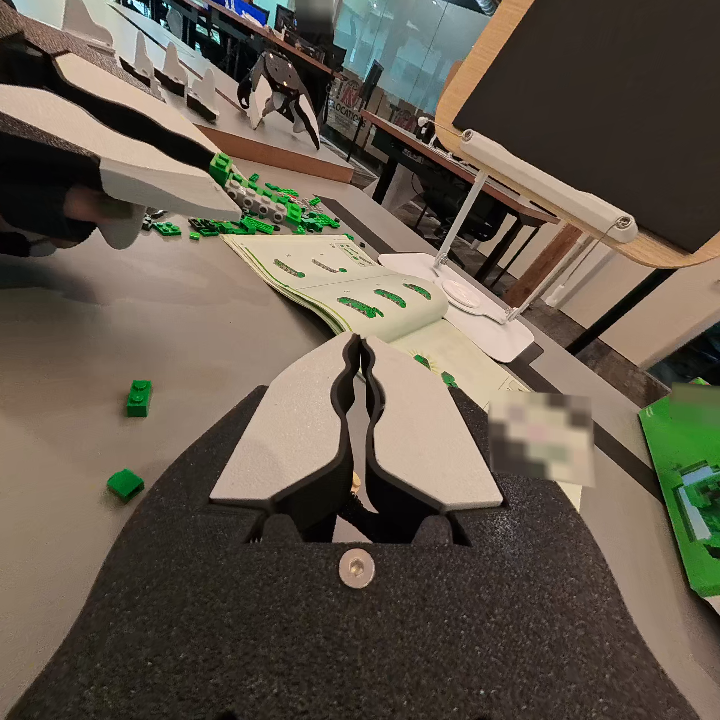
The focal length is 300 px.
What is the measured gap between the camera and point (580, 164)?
0.989ft

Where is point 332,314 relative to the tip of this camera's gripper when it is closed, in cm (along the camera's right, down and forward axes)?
(-2.2, -2.7, 9.7)

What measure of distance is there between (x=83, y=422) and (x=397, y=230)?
550 millimetres

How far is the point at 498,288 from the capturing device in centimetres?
294.7

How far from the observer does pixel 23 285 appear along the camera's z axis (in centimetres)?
17.8

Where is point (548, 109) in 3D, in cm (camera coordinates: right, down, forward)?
(19.7, -26.1, 31.5)

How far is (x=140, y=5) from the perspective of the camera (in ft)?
13.62

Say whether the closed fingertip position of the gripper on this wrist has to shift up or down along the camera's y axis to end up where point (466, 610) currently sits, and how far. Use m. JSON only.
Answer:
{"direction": "down", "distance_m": 0.047}

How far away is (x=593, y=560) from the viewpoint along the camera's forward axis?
54 millimetres

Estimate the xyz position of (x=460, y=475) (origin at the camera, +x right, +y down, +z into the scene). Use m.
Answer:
(0.023, 0.026, 0.069)

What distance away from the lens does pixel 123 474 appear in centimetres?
12.6

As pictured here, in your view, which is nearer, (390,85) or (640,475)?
(640,475)

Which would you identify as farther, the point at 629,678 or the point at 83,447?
the point at 83,447

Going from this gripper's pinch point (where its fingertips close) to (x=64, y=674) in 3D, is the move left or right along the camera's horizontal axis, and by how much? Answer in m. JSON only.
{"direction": "left", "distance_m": 0.041}

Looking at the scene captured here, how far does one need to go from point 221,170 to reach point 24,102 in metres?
0.07

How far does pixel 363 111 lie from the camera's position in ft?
5.95

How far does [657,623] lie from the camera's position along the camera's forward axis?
189 millimetres

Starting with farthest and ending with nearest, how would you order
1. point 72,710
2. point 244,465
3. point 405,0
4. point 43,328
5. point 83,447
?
point 405,0 > point 43,328 > point 83,447 > point 244,465 > point 72,710

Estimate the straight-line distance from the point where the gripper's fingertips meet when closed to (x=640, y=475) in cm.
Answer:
34.8

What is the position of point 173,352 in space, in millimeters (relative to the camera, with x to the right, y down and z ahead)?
(-115, -5, 187)

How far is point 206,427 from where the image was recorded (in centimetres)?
16.2

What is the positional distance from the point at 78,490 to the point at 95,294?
0.428 ft

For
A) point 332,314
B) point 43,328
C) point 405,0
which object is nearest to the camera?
point 43,328

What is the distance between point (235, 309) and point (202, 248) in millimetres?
89

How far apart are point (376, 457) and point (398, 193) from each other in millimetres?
2834

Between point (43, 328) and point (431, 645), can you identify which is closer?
point (431, 645)

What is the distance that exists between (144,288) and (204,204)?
10.9 centimetres
